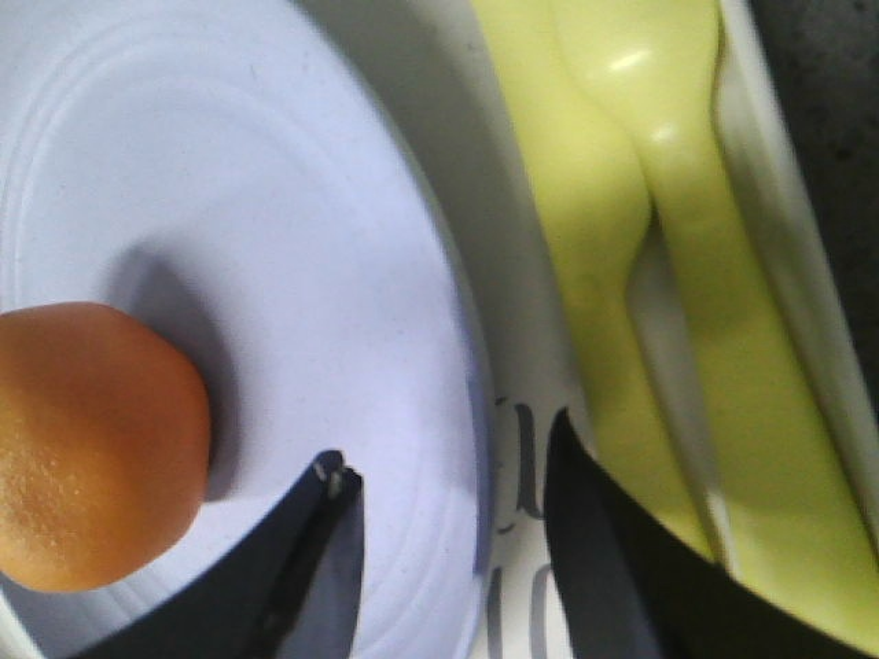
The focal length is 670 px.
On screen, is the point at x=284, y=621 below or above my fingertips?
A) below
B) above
A) below

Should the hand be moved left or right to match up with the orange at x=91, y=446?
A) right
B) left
B) left

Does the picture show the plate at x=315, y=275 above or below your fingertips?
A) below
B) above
B) above

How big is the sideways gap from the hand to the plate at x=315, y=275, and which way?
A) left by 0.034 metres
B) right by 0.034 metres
A) left by 0.034 metres

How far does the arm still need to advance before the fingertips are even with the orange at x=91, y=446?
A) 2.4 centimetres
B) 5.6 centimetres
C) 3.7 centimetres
C) 3.7 centimetres

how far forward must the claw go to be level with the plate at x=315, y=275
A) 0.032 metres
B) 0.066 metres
B) 0.066 metres

